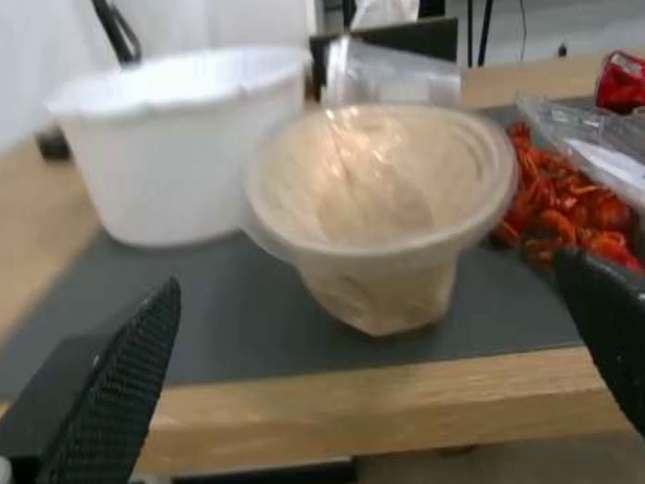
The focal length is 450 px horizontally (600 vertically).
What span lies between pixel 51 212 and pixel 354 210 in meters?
0.337

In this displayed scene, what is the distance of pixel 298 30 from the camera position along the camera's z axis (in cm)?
75.2

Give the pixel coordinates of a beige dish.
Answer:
(382,204)

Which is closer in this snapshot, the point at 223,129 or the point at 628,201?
the point at 628,201

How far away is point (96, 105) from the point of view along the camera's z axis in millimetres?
431

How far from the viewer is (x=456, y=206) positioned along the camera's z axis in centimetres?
26.5

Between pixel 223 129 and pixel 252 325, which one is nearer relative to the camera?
pixel 252 325

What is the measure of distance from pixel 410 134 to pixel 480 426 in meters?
0.176

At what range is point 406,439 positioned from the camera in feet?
0.719

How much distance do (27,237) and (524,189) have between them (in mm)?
434

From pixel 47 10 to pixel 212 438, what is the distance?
789mm

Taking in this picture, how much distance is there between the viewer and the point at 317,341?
256mm

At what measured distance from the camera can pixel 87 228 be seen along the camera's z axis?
41.8cm

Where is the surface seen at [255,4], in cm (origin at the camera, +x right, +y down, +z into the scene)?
(-11.0, -29.1, 73.7)

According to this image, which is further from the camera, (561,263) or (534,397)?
(534,397)

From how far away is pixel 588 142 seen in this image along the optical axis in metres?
0.361

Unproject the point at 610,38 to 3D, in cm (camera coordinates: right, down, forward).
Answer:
(173.9, -92.3, 271.2)

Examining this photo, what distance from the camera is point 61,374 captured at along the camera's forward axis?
0.083 m
